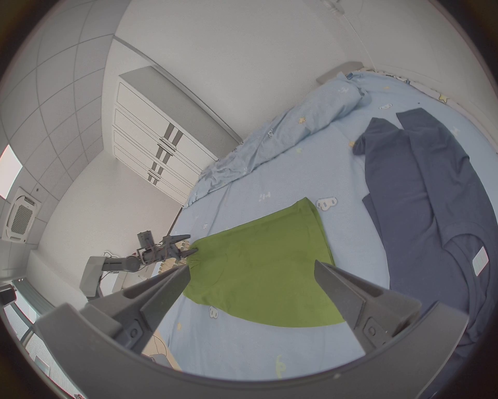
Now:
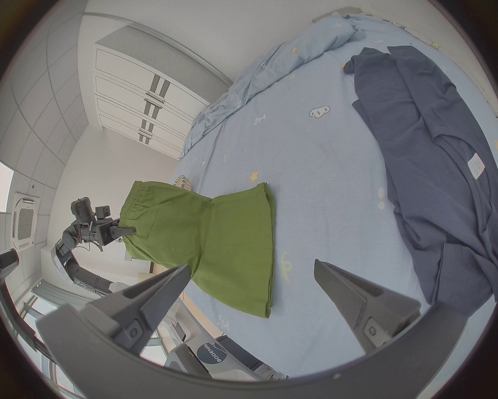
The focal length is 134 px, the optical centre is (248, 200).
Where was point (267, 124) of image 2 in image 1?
[271, 205]
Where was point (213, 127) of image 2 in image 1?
[218, 187]
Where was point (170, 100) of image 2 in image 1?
[181, 150]
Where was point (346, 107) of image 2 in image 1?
[355, 203]
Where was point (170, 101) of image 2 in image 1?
[180, 150]
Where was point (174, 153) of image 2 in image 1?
[179, 199]
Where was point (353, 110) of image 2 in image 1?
[363, 207]
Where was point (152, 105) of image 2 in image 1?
[164, 151]
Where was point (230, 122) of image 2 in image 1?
[236, 188]
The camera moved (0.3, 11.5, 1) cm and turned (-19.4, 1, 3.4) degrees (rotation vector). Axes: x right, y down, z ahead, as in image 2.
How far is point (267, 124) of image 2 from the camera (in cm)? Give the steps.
Match in image 1: (271, 205)
Lens distortion: too large to triangulate
Estimated depth ≈ 39.9 cm
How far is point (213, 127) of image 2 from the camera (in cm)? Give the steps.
Match in image 1: (218, 187)
Lens distortion: too large to triangulate
Estimated depth ≈ 81.0 cm
